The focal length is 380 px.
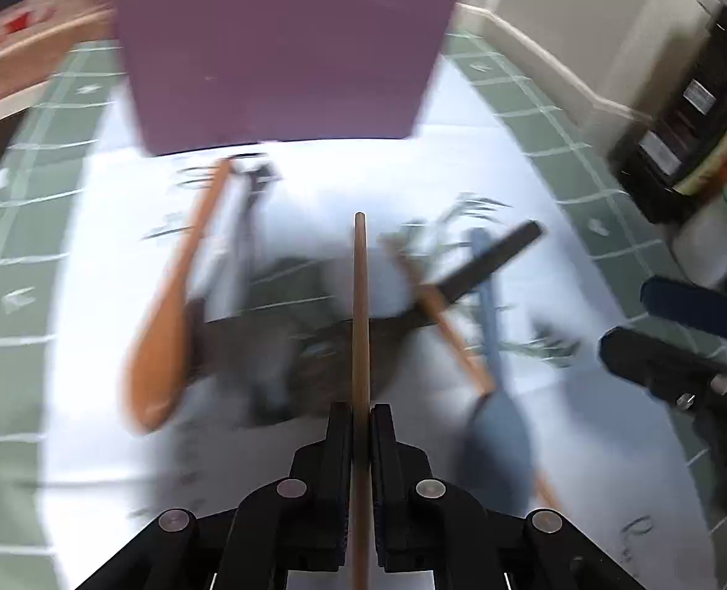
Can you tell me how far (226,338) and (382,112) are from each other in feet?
0.53

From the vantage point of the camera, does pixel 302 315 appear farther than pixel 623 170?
No

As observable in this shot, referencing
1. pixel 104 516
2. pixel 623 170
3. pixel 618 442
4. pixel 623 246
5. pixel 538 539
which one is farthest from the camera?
pixel 623 170

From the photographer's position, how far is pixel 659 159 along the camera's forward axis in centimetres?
23.0

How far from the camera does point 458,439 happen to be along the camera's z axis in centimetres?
13.7

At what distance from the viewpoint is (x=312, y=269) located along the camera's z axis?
169 mm

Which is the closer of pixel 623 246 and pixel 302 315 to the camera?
pixel 302 315

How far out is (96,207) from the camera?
0.543ft

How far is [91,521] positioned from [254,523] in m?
0.09

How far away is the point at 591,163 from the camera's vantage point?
0.25 m

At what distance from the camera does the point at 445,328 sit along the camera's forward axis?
0.538 feet

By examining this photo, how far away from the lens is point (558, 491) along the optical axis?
13.0 centimetres

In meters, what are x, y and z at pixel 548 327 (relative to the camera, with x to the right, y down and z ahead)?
(0.093, 0.016, 0.175)

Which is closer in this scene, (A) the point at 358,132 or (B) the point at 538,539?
(B) the point at 538,539

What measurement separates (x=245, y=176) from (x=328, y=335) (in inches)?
4.10

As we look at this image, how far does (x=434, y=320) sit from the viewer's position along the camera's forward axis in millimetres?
165

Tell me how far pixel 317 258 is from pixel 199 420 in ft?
0.29

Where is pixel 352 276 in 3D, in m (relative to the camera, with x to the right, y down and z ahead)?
(-0.005, -0.008, 0.171)

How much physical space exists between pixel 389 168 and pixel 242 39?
0.367 feet

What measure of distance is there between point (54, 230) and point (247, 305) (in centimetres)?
12.4

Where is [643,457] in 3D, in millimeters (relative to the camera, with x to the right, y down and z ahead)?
(145, 81, 142)

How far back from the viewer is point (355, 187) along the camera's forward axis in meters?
0.20

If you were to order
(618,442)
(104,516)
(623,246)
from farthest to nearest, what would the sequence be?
(623,246)
(618,442)
(104,516)
